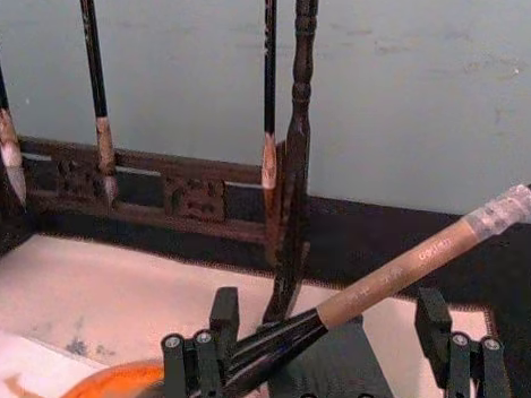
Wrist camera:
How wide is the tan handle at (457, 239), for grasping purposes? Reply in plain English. Probably around 1.4 centimeters.
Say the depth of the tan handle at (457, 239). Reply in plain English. Its depth is about 20.3 centimeters.
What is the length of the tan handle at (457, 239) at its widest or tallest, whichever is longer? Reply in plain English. Roughly 8.2 centimeters at its longest.
